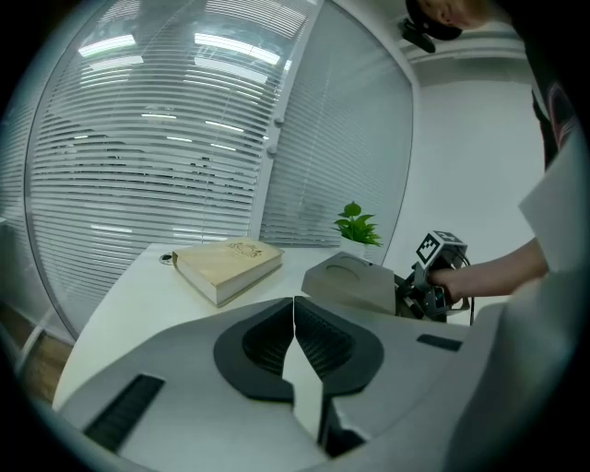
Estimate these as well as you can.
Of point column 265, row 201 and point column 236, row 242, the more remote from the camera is point column 265, row 201.
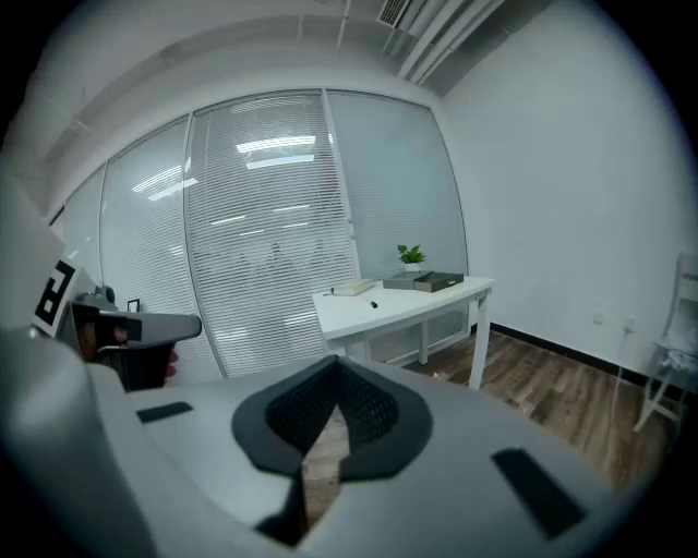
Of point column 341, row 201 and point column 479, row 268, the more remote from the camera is point column 479, row 268.
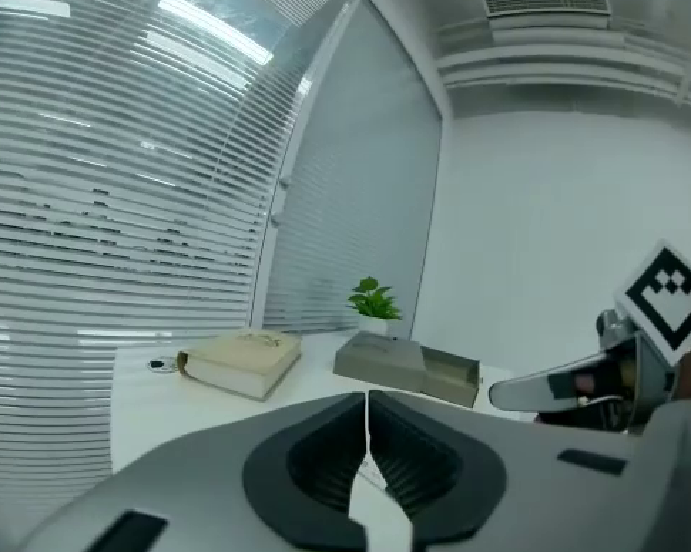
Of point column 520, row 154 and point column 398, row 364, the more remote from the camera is point column 520, row 154.
